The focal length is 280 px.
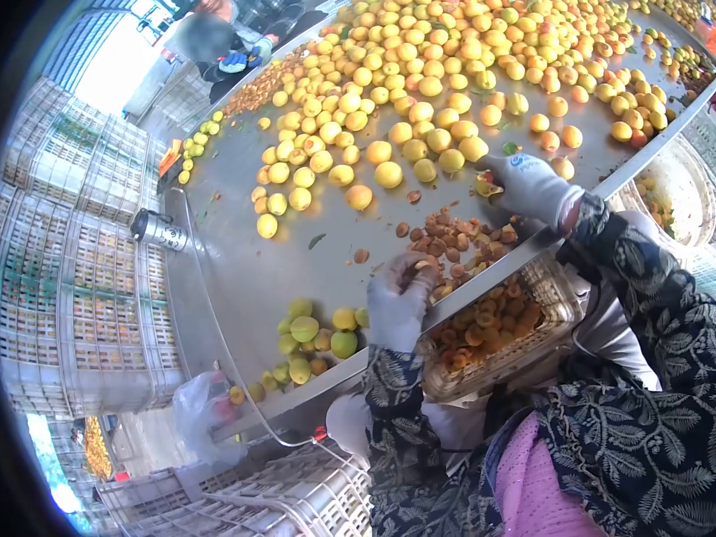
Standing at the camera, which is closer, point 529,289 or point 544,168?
point 544,168

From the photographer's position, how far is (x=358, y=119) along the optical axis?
1.698 feet

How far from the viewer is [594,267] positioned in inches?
9.46

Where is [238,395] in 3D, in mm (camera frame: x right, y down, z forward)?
(-274, 272, 518)

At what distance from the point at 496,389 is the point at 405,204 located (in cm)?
41.2

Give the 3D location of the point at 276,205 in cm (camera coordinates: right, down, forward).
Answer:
(-17.2, -12.9, 54.5)

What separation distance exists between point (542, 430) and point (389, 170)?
1.464 feet

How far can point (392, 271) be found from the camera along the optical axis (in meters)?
0.31

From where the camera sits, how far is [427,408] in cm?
41.0

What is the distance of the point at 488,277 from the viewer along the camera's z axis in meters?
0.34

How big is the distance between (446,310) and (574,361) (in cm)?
22.4

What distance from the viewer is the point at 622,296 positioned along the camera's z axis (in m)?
0.20

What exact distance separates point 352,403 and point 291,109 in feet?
2.51

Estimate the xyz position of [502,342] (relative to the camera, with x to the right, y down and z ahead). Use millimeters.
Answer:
(364, 192, 617)

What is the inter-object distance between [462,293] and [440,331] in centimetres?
34.4

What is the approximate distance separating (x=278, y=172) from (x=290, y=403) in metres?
0.47

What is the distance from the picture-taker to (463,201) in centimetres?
45.1

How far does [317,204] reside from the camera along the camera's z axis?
55.9 centimetres

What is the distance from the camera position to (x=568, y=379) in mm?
296
